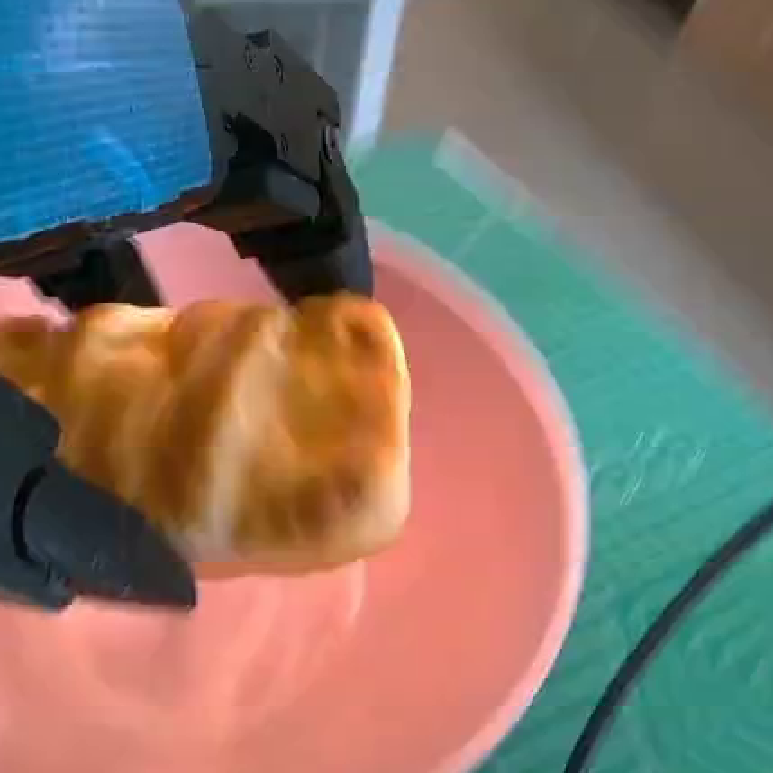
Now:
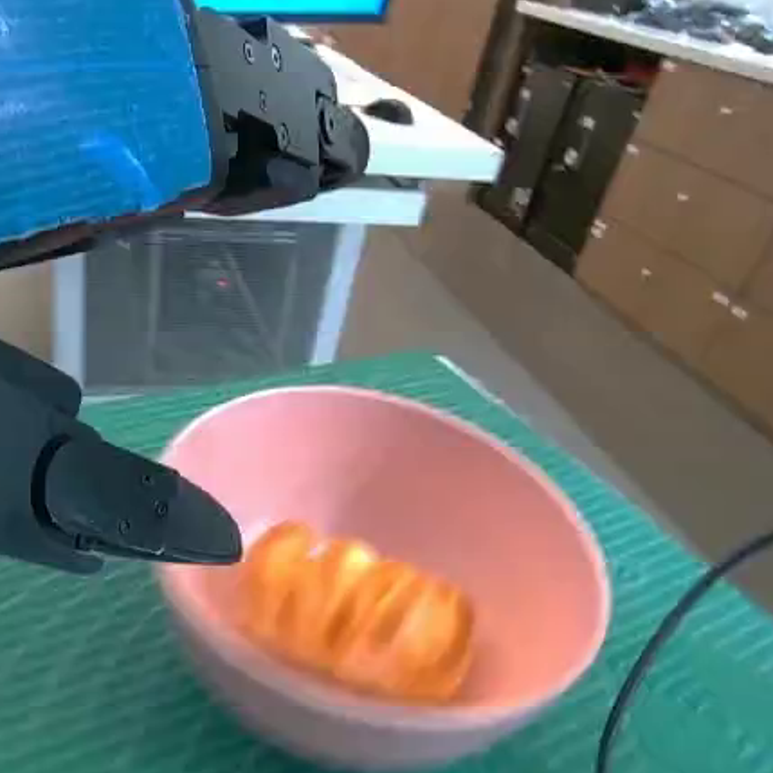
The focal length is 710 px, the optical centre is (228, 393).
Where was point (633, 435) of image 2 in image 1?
[728, 233]
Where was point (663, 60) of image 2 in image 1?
out of view
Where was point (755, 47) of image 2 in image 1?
out of view
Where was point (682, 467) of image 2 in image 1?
out of view
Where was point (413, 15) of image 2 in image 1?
out of view
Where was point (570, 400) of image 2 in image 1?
[654, 196]
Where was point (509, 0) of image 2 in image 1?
out of view
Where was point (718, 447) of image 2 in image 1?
out of view
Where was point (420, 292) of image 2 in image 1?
[480, 78]
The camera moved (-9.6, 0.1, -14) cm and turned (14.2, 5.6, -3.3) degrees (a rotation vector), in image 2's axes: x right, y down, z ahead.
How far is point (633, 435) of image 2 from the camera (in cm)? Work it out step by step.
Same point in image 1: (728, 233)
Lens distortion: too large to triangulate
Depth ≈ 180.1 cm
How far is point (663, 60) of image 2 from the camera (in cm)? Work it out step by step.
Same point in image 1: out of view, so can't triangulate
Depth ≈ 214.9 cm
